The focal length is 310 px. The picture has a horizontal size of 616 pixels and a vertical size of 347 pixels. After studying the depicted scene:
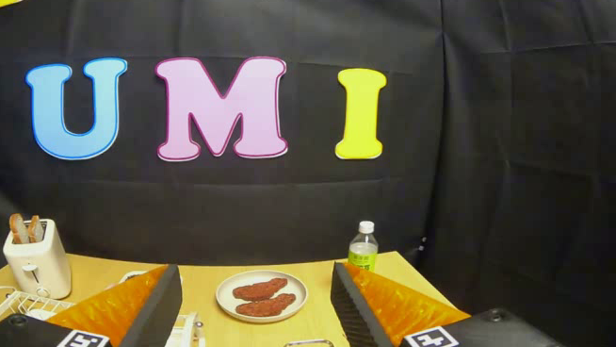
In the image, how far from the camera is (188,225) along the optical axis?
31.71 inches

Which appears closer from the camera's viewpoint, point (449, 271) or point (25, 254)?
point (25, 254)

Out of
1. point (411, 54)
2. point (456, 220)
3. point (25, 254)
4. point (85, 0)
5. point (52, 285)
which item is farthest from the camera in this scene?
point (456, 220)

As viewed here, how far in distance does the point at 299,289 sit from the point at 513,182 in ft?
2.299

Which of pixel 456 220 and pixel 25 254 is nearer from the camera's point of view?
pixel 25 254

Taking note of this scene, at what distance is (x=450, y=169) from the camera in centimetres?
100.2

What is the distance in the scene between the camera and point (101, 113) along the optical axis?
2.183 feet

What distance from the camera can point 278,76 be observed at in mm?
787

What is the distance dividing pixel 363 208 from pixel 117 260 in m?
0.760

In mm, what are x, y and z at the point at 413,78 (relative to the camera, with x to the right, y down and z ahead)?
(351, -339, 920)

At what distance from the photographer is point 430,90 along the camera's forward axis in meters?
0.951

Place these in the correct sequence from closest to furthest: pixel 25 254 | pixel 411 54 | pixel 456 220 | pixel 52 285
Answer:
pixel 25 254 → pixel 52 285 → pixel 411 54 → pixel 456 220

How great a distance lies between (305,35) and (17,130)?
922 mm

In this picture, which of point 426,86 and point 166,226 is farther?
point 426,86

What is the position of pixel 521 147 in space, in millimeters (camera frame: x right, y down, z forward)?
(643, -65, 757)

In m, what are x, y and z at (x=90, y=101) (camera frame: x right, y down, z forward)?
(-0.572, -0.209, 0.650)

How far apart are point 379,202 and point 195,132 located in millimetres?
615

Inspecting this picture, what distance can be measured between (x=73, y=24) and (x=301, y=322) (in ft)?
3.439

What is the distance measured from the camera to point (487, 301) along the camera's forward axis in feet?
2.737

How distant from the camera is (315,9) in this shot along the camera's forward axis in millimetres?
775

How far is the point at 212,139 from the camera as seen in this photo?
2.532 ft

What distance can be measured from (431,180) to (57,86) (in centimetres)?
124.0

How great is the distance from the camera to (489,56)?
79.9 centimetres
